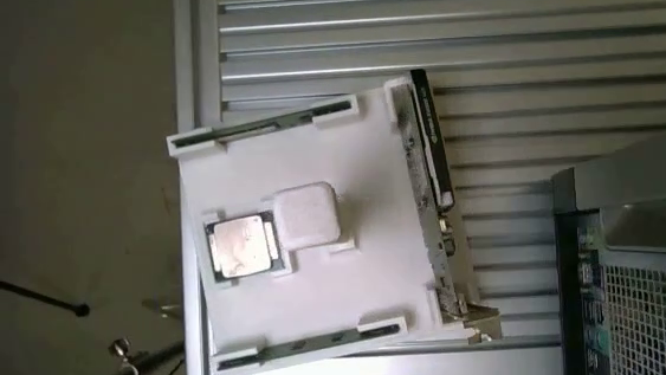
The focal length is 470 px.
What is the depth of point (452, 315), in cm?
31.1
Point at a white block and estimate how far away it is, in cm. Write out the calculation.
Position in the image: (306, 215)
Endpoints: (300, 185), (313, 247)
Span in the image = √((313 - 300)² + (247 - 185)²) = 63 px
True span ≈ 2.9 cm
Distance from the camera = focal length · true span / span in the image = 470 · 2.9 / 63 = 21.6 cm
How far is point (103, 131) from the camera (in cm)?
129.2
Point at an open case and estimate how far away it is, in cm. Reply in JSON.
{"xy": [645, 186], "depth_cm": 22.6}
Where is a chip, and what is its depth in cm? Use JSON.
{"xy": [243, 247], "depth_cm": 34.8}
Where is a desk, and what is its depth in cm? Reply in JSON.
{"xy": [354, 17], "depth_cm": 37.6}
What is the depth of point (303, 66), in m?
0.376
